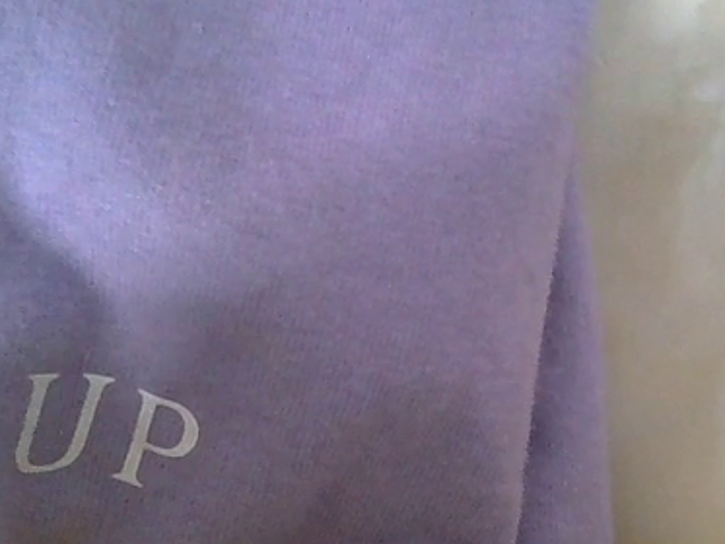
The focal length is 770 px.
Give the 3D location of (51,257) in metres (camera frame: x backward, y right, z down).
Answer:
(-0.078, -0.030, -0.001)

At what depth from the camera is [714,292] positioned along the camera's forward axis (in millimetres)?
96

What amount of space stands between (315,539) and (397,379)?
22 millimetres

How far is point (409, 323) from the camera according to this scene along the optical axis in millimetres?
81

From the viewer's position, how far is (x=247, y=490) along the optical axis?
0.273 ft

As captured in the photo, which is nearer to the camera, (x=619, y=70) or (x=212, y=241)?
(x=212, y=241)

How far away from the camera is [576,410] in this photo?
9.2cm

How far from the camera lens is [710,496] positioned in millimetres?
96

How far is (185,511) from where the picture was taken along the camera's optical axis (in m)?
0.084

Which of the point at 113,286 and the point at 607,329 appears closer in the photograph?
the point at 113,286

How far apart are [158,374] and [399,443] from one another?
0.087 feet

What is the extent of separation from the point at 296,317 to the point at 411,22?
3.3 centimetres

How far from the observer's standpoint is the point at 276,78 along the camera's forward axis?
81 millimetres

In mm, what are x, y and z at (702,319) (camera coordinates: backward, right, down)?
(-97, 45, 6)

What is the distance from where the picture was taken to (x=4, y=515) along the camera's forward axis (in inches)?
3.14

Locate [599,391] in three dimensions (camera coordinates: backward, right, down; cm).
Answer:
(-9.3, 3.0, 1.5)

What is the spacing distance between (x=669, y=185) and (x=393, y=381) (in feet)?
0.154

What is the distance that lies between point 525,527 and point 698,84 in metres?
0.061

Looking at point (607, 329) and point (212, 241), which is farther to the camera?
point (607, 329)

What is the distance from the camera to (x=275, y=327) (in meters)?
0.080

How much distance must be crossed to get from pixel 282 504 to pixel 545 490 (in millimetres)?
31
